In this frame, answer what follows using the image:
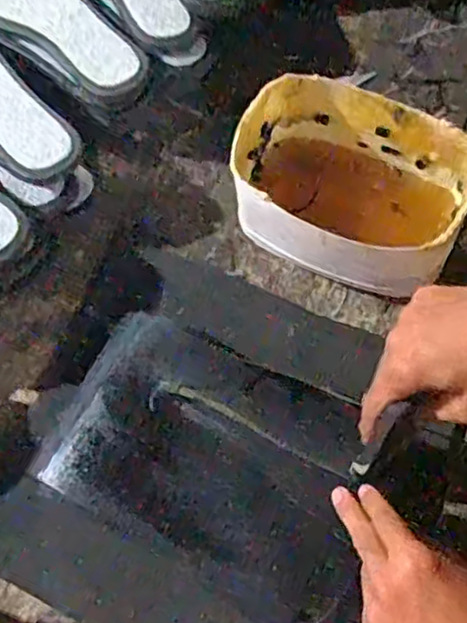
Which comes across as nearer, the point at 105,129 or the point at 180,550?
the point at 180,550

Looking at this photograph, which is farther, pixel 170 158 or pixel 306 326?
pixel 170 158

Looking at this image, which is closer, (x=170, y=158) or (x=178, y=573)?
(x=178, y=573)

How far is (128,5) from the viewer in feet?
2.112

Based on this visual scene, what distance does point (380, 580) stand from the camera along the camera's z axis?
15.82 inches

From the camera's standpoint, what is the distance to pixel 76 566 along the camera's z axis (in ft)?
1.687

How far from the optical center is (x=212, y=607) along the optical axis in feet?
1.649

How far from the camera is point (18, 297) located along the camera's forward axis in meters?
0.545

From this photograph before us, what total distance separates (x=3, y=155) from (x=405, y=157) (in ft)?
1.146

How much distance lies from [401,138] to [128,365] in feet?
0.980

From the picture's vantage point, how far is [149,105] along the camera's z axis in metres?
0.637

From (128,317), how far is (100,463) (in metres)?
0.122

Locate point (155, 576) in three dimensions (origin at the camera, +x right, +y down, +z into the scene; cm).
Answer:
(-6.0, 20.6, 51.1)

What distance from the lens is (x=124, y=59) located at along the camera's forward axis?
62.0cm

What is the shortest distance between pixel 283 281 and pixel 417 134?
0.581ft

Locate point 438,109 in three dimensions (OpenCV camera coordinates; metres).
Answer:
(0.215, -0.211, 0.686)

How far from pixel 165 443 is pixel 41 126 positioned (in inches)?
11.46

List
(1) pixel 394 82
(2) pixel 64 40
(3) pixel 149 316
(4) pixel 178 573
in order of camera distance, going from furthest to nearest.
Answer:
(1) pixel 394 82 → (2) pixel 64 40 → (3) pixel 149 316 → (4) pixel 178 573

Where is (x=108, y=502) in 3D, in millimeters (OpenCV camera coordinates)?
(-99, 151, 524)

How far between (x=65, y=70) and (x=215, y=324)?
0.899 feet

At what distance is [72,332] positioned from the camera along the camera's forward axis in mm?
553

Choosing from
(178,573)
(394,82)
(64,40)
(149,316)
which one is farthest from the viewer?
(394,82)

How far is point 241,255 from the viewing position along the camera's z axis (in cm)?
63.3
